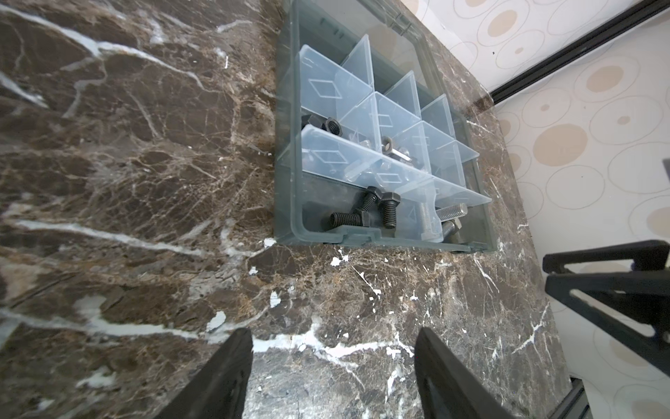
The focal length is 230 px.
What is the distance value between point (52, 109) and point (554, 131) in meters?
0.913

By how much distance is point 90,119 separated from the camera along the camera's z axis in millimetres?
135

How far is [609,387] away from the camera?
49.5 cm

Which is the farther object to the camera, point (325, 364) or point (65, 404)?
point (325, 364)

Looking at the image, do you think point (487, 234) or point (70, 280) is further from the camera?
point (487, 234)

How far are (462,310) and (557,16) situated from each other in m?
0.692

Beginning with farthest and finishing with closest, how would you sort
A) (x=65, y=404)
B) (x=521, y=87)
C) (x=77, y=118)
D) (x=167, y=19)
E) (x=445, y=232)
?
1. (x=521, y=87)
2. (x=445, y=232)
3. (x=167, y=19)
4. (x=77, y=118)
5. (x=65, y=404)

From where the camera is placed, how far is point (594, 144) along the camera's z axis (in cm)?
56.5

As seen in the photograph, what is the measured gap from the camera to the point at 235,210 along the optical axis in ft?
0.562

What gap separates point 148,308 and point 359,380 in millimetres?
163

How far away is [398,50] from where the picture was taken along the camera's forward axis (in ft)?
1.301

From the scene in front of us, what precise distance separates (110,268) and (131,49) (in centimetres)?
13.5

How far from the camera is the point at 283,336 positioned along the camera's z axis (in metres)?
0.169

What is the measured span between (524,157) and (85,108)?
34.79 inches

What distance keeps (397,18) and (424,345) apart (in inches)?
19.69

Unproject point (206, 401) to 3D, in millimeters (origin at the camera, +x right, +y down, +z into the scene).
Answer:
(-33, 47, 62)

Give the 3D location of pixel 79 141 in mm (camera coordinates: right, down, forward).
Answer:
(-141, -35, 130)

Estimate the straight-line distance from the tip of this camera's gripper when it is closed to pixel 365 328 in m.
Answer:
0.133

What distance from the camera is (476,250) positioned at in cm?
28.3

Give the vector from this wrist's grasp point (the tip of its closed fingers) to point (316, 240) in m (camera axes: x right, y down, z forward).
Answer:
(-0.009, -0.032, 0.057)

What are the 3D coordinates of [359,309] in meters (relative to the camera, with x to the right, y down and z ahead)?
(0.025, 0.085, 0.214)

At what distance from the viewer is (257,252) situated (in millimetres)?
173

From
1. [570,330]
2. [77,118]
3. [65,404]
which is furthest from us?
[570,330]

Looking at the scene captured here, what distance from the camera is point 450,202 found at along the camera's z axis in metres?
0.307

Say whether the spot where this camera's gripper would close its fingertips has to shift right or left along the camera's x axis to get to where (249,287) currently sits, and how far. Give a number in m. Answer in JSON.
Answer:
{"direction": "left", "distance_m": 0.057}

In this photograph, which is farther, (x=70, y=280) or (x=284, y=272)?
(x=284, y=272)

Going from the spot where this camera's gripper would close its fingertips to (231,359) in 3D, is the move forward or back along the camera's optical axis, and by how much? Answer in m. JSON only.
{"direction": "back", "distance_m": 0.018}
